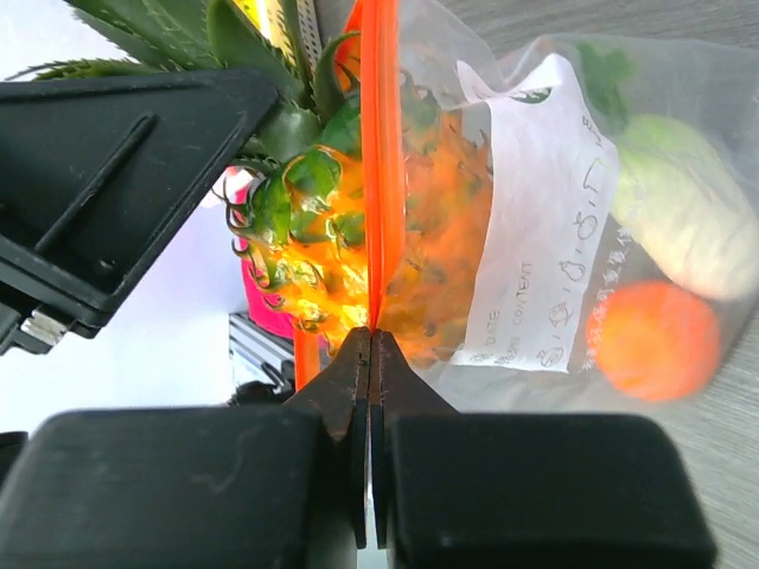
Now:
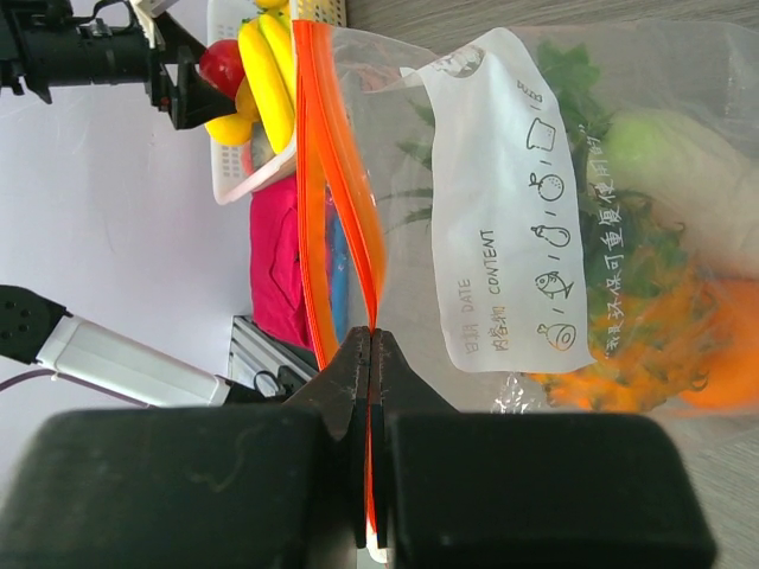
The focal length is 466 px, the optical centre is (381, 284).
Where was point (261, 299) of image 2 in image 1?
[258, 297]
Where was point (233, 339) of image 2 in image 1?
[231, 337]
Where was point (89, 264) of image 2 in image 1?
hidden
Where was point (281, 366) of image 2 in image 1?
[283, 361]
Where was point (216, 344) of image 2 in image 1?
[215, 343]
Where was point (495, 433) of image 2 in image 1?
on the gripper
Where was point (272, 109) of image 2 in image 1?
hidden
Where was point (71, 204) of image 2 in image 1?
hidden
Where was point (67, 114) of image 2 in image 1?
hidden
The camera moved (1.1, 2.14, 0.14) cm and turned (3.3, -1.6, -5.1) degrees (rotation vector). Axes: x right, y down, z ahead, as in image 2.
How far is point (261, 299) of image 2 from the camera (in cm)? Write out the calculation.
Match in image 1: (258, 297)
Lens distortion: small
With the camera's turn undone = (258, 297) rotated by (-3.3, 1.6, 5.1) degrees = (270, 313)
Shift in y = 313 - 299 = 14 px
Pixels from centre = 313 - 284 = 29 px
Depth = (focal length * move down - pixels from centre * move ahead) / shift = (466 * 2.14 - 29 * 0.14) / 14 = (997.24 - 4.06) / 14 = 993.18 / 14 = 70.9 cm
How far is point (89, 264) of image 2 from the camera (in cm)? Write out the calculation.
Match in image 1: hidden, so can't triangulate
Estimated depth: about 71.6 cm
